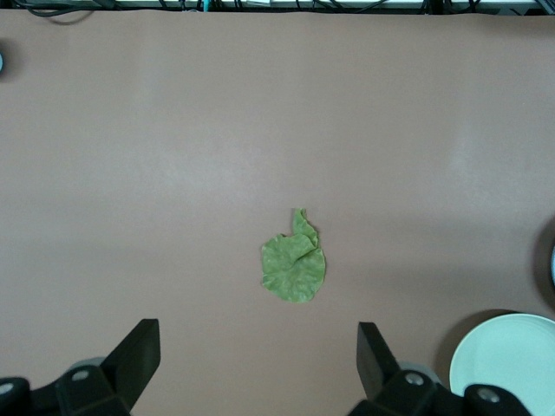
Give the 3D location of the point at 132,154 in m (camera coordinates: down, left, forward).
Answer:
(-0.097, 0.251, 0.569)

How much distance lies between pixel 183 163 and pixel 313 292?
0.30m

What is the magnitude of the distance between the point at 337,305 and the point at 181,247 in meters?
0.28

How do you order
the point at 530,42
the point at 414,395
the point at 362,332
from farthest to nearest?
the point at 530,42
the point at 362,332
the point at 414,395

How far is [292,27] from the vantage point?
53.1cm

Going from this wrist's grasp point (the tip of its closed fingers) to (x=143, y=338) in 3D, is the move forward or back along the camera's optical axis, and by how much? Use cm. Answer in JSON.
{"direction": "back", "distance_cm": 3.1}

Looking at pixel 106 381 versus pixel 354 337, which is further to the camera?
pixel 354 337

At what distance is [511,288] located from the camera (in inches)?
20.08

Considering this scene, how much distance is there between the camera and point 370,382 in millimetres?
126

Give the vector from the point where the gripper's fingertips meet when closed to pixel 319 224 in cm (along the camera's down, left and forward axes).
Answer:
(-4.1, -7.3, 37.4)

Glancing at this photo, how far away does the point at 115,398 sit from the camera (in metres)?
0.09

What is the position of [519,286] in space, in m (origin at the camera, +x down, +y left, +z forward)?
(0.114, -0.365, 0.509)

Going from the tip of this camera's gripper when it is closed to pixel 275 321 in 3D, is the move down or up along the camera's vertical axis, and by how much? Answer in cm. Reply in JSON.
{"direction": "down", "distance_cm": 11.9}

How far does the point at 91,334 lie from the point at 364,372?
0.60m

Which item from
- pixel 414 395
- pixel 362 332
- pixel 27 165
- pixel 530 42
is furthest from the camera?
pixel 27 165

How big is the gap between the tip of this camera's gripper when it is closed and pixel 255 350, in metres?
0.43

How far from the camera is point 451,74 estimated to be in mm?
508

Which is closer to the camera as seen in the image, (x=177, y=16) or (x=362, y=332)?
(x=362, y=332)

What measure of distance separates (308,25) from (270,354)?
1.760 ft

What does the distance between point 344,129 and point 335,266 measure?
218 mm

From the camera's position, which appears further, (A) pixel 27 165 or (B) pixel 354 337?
(A) pixel 27 165

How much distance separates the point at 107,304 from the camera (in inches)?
23.02

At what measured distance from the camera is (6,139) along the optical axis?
0.59 m

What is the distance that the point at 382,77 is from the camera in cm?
51.9

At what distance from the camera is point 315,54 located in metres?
0.53

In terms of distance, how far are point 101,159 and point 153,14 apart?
0.848ft

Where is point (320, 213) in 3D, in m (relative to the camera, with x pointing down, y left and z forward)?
(0.003, -0.064, 0.538)
